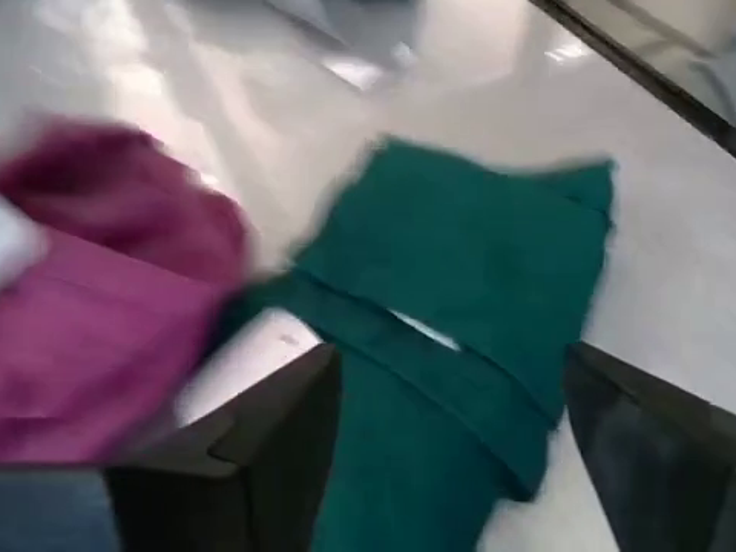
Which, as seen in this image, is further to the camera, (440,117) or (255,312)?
(440,117)

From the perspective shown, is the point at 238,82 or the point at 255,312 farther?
the point at 238,82

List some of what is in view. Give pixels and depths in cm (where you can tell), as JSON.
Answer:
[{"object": "dark green towel", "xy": [454, 307], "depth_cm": 17.3}, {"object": "magenta towel", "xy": [88, 307]}]

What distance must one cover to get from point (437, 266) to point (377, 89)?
169 mm

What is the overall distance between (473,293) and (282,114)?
18.0cm

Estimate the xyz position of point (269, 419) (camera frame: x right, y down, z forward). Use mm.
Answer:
(-13, 20, 69)

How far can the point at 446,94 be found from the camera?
11.99 inches

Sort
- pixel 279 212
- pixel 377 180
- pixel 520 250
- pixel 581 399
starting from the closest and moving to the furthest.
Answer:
pixel 581 399, pixel 520 250, pixel 377 180, pixel 279 212

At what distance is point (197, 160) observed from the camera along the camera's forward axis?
0.277 meters

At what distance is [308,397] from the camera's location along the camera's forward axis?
0.260 ft

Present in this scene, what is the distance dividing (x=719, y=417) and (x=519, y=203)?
14.0cm

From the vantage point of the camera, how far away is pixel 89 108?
0.304 meters

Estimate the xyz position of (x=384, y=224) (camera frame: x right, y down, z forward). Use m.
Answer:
(0.007, -0.020, 0.198)

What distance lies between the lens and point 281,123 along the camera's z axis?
29.2cm

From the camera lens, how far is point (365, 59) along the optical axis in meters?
0.326

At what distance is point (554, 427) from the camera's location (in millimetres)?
168

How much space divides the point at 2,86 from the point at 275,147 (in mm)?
176

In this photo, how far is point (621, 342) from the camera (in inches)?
7.96
